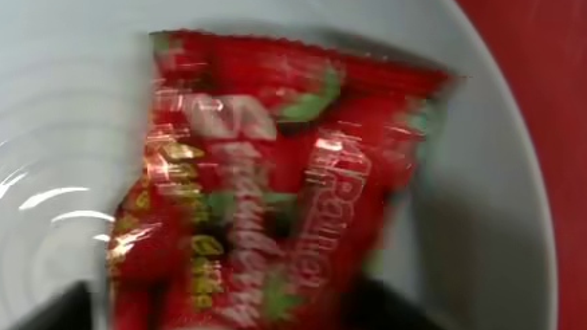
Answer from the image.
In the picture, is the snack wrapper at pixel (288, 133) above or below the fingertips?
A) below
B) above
B)
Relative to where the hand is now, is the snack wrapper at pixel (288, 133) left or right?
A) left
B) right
B)
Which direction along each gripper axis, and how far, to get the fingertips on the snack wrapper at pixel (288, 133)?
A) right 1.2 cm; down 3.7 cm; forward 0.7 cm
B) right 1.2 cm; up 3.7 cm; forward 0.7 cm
B)
